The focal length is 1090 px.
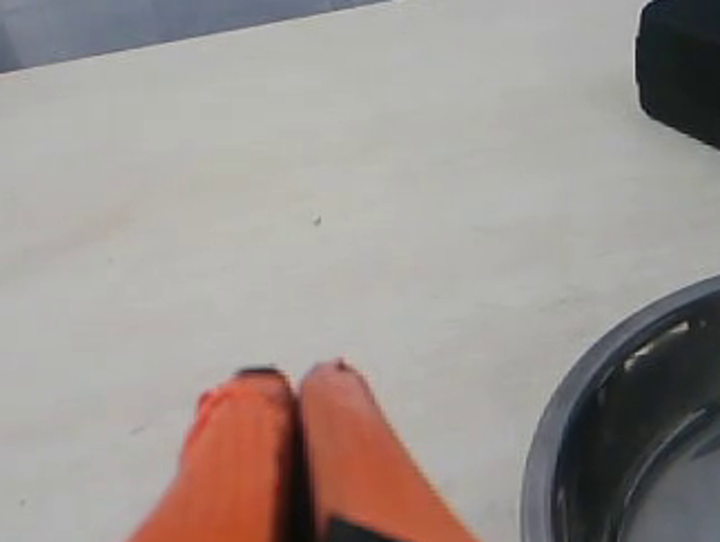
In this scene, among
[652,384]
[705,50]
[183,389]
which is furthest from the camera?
[705,50]

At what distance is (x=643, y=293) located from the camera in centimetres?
45.5

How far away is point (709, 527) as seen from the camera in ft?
1.170

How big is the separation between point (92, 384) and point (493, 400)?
0.156 metres

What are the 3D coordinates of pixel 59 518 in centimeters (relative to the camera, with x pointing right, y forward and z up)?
(-10.4, 38.2, -8.4)

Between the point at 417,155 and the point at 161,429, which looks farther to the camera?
the point at 417,155

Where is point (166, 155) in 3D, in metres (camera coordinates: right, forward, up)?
(-0.105, 0.586, 0.062)

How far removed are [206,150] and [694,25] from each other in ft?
0.828

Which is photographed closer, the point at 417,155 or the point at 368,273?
the point at 368,273

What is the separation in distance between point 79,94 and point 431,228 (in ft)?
0.887

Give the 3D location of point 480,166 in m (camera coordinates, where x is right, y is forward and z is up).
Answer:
(0.060, 0.546, 0.052)

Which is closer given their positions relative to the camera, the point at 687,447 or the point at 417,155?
the point at 687,447

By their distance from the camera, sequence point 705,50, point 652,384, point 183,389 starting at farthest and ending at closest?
point 705,50 > point 183,389 > point 652,384

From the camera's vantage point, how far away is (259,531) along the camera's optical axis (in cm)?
8.8

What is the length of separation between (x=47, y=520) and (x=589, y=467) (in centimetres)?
18.2

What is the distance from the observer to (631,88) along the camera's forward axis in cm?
59.9

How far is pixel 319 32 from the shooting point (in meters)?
0.700

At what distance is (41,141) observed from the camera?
2.007 feet

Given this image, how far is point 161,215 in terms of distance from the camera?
0.536 metres

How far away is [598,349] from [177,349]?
0.582ft

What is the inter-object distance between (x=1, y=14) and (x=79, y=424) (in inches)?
18.08

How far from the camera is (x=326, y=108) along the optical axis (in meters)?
0.613

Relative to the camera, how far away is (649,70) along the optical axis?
545 millimetres
